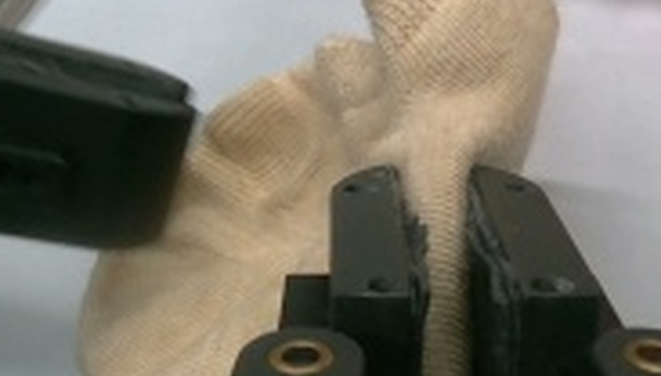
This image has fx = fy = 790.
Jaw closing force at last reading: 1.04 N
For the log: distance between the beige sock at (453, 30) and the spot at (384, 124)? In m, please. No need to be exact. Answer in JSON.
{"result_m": 0.02}

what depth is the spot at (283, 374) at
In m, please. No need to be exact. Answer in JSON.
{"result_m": 0.07}

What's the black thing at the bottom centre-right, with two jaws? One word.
Gripper

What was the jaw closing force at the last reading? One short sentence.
The jaw closing force was 1.04 N at the last reading.

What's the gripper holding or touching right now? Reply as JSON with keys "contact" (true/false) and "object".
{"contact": true, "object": "beige knitted fabric item"}

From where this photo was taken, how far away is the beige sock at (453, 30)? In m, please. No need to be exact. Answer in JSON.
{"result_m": 0.10}

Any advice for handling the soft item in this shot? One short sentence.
Pinch a fold of it firmly and lift slowly so the loose fabric doesn't slip or snag.

